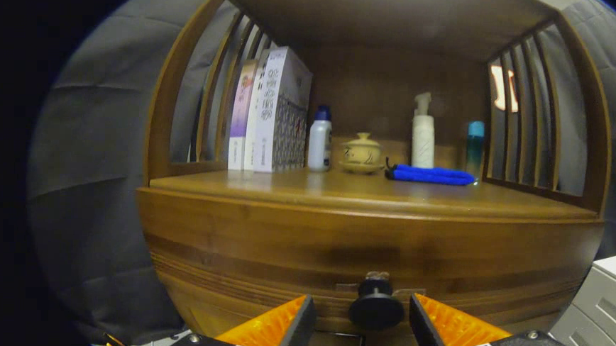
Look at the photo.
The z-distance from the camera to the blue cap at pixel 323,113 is 40.9 cm.
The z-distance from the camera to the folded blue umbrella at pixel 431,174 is 32.1 cm.
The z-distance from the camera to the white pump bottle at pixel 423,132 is 39.9 cm.
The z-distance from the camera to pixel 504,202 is 16.8 cm.
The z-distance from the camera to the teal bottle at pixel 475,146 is 36.5 cm.
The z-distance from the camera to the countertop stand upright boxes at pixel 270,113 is 35.7 cm.
